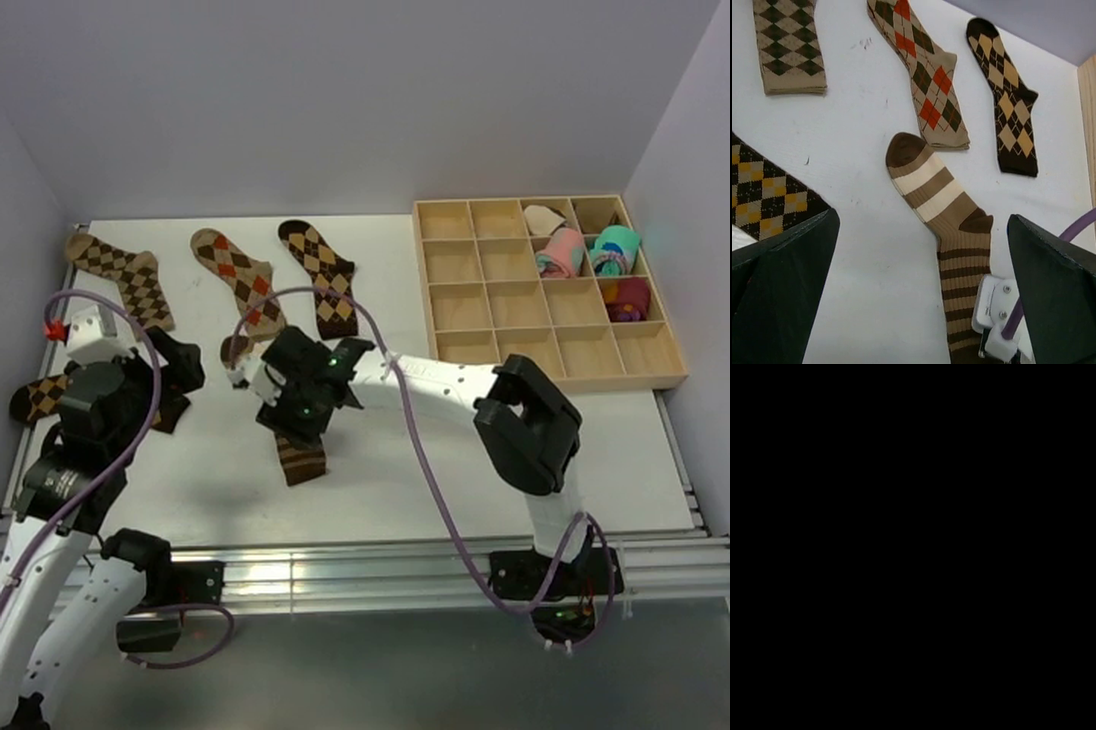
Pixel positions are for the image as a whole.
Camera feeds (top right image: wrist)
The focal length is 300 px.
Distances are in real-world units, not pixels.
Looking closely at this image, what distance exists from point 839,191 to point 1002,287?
0.23 metres

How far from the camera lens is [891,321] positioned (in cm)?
34.7

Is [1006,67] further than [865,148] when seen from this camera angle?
Yes

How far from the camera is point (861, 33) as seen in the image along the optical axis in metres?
0.47

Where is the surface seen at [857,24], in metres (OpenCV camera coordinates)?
(-0.088, -0.246, 0.469)

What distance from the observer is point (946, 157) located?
0.44m

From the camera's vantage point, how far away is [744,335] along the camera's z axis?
3.18 inches

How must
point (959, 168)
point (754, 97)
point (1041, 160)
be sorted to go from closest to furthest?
point (754, 97) → point (959, 168) → point (1041, 160)

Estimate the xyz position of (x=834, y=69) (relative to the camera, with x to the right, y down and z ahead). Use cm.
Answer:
(-11.2, -16.0, 42.9)

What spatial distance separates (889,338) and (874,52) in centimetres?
40.0

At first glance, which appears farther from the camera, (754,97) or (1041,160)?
(1041,160)

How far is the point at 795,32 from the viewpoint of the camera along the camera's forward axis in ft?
1.37

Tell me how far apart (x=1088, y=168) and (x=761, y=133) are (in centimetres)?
54.2

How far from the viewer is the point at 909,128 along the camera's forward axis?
0.44 metres

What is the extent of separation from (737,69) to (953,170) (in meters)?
0.31

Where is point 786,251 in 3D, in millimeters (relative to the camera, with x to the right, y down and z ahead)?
(-42, 23, 102)

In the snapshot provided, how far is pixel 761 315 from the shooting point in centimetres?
8.8

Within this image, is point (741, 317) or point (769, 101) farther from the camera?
point (769, 101)

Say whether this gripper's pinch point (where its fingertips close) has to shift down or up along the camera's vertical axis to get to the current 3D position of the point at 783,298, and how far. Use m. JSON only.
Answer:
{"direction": "down", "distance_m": 0.020}

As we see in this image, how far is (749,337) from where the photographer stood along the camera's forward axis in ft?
0.27

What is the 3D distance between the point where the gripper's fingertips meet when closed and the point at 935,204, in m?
0.26

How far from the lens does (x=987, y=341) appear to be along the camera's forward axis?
0.21 m

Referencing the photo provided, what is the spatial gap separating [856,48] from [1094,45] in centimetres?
48.6

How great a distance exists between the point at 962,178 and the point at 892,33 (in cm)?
25.7

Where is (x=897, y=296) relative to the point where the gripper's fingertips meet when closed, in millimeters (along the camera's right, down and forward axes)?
(-24, 120, 208)

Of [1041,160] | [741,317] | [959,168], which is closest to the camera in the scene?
[741,317]

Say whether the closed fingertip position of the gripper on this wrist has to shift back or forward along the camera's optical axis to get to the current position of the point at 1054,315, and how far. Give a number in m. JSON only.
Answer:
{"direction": "back", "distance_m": 0.061}
